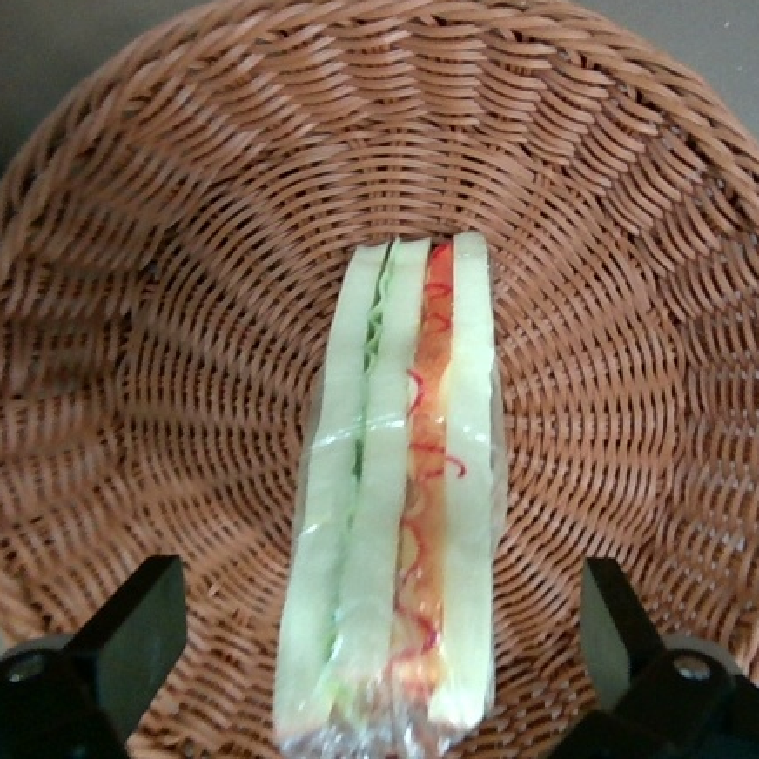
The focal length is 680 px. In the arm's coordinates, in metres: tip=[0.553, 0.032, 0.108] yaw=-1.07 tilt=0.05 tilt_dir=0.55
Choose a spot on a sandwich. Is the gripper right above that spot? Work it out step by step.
Sandwich: pixel (399, 500)
Going straight down, the gripper lands at: (388, 566)
Error right in the image ≈ 0.003 m
Error up in the image ≈ 0.013 m
Image right, in the arm's axes = (cos(yaw), sin(yaw)) = (cos(-1.07), sin(-1.07)) = (0.480, -0.877)
Image up, in the arm's axes = (-sin(yaw), cos(yaw)) = (0.877, 0.480)
Move = error right * image right + error up * image up = 0.003 * (0.480, -0.877) + 0.013 * (0.877, 0.480) = (0.013, 0.004) m
New position = tip + move = (0.553, 0.032) + (0.013, 0.004) = (0.566, 0.036) m
Distance to move = sqrt(0.013^2 + 0.004^2) = 0.014 m
Lined up (within 0.02 m)? 0.014 < 0.02, so yes
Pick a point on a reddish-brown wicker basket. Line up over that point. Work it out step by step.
Reddish-brown wicker basket: pixel (643, 272)
Going straight down, the gripper lands at: (388, 566)
Error right in the image ≈ 0.090 m
Error up in the image ≈ 0.071 m
Image right, in the arm's axes = (cos(yaw), sin(yaw)) = (cos(-1.07), sin(-1.07)) = (0.480, -0.877)
Image up, in the arm's axes = (-sin(yaw), cos(yaw)) = (0.877, 0.480)
Move = error right * image right + error up * image up = 0.090 * (0.480, -0.877) + 0.071 * (0.877, 0.480) = (0.105, -0.045) m
New position = tip + move = (0.553, 0.032) + (0.105, -0.045) = (0.658, -0.013) m
Distance to move = sqrt(0.105^2 + (-0.045)^2) = 0.114 m
Lined up before the move (within 0.02 m)? 0.114 >= 0.02, so no
